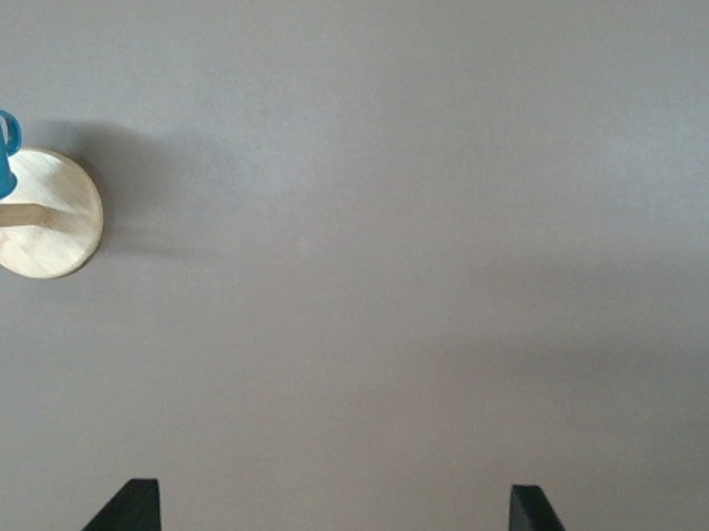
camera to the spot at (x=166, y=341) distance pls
62.5 centimeters.
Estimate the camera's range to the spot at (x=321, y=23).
57.9 centimeters.
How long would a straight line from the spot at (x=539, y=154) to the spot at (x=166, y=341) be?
42.4 centimeters.
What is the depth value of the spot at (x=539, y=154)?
58.1 centimeters.
